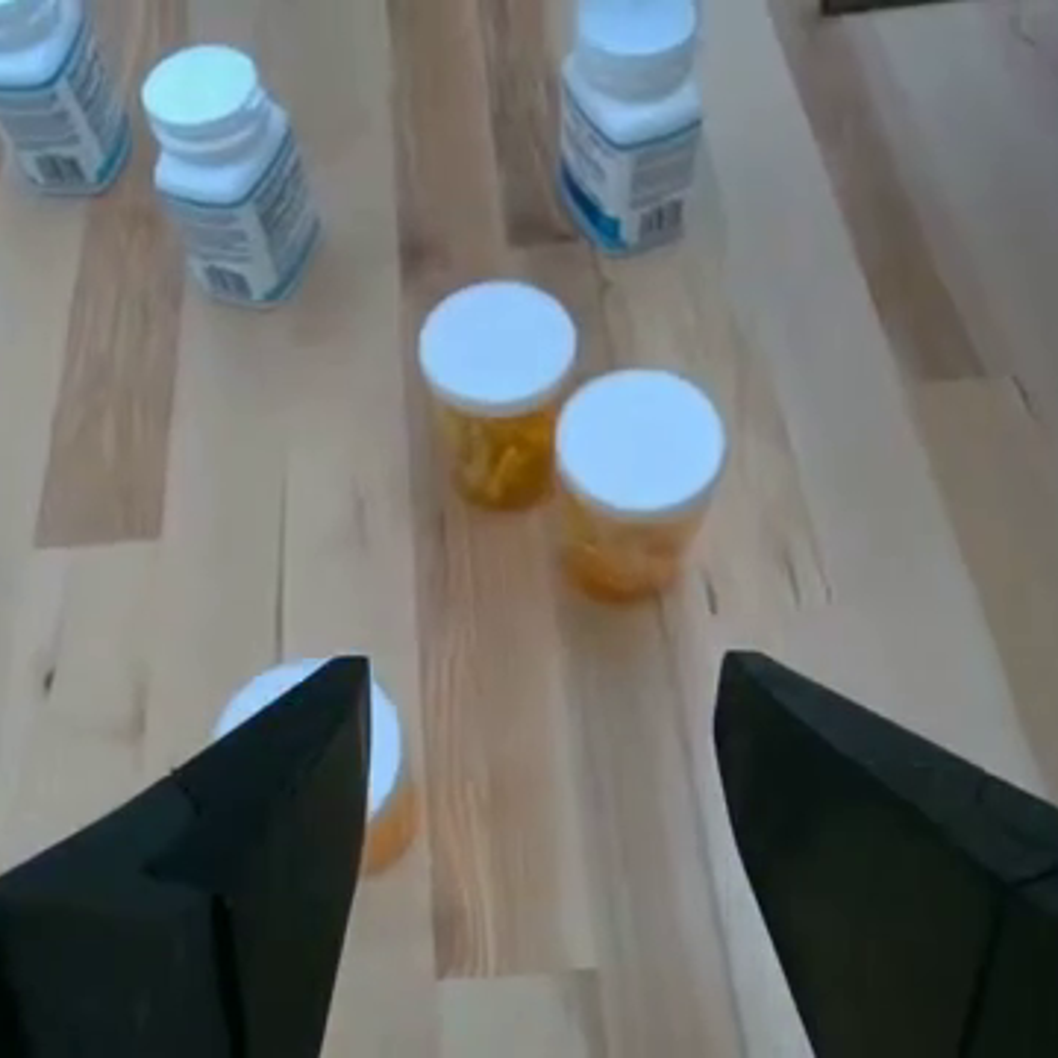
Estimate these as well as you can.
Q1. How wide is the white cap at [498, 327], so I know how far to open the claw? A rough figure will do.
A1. Close to 0.04 meters.

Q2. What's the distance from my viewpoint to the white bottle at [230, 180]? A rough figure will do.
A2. The camera is 0.33 meters from the white bottle at [230, 180].

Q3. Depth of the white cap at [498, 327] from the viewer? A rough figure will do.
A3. Depth: 0.28 meters.

